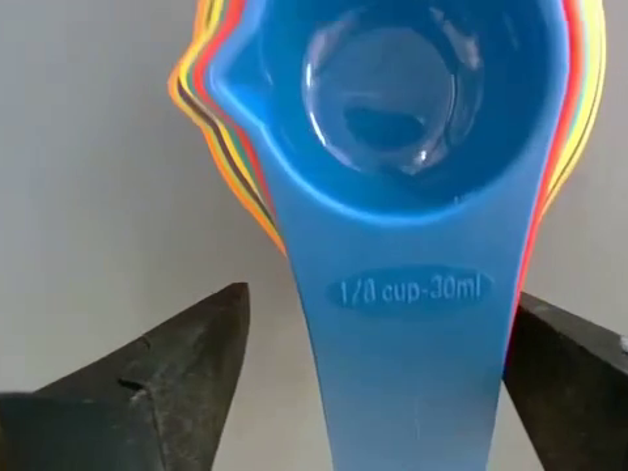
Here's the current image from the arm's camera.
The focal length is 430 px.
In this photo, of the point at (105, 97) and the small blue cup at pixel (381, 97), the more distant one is the point at (105, 97).
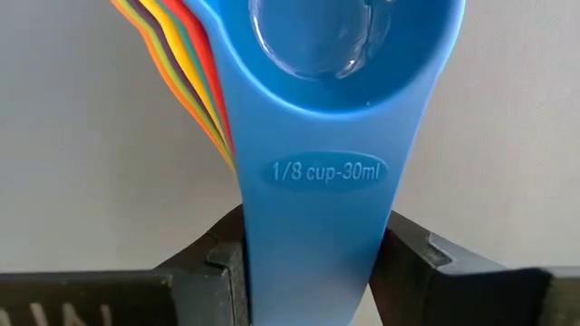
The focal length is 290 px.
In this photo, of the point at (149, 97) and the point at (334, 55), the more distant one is the point at (149, 97).
